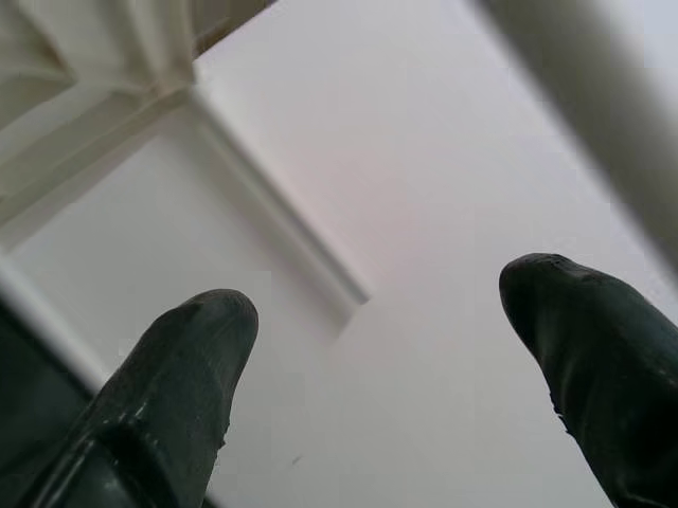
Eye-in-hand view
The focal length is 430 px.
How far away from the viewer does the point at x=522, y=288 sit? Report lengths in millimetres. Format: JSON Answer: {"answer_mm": 90}
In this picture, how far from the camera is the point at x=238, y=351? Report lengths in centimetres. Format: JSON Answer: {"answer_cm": 9.1}
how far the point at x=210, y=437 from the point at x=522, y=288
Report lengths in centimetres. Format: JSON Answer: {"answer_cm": 6.8}
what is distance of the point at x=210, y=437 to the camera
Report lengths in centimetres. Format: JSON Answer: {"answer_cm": 7.7}
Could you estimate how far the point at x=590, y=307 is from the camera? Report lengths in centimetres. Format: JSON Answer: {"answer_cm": 7.4}
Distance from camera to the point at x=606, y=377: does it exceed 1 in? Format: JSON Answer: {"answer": true}
